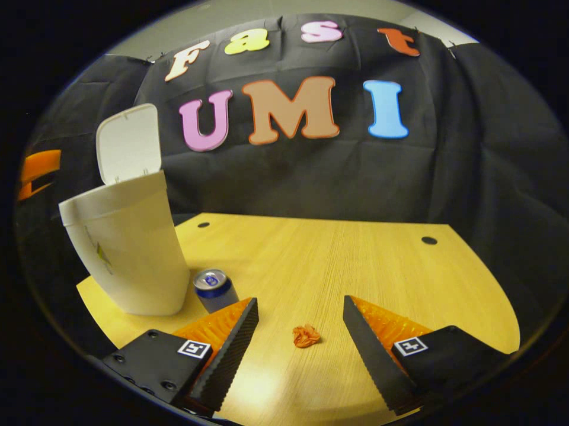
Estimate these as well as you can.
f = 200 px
> What is the true 3D distance from the spot at pixel (348,98) to the spot at pixel (316,304) (m)? Round it. Leave out the unit.
0.72
> What is the true 3D distance from the spot at pixel (290,280) to the spot at pixel (308,160) (m)? Round it. Leave out the unit.
0.51
> What is the true 3D distance from the spot at pixel (231,291) to the spot at pixel (232,319) (m)? Round it. Leave out the unit.
0.14
> Between the spot at pixel (308,160) and the spot at pixel (316,304), what's closest to the camera?
spot at pixel (316,304)
> Seen from the camera, which is farther off, the spot at pixel (290,280) or the spot at pixel (232,319)?
spot at pixel (290,280)
> Distance of the spot at pixel (231,291) from the lens (m)? Round it. Leave out the unit.
0.24
> In this picture, how far from the camera is the spot at pixel (326,155) (m)? Round it. Leave out the unit.
0.67
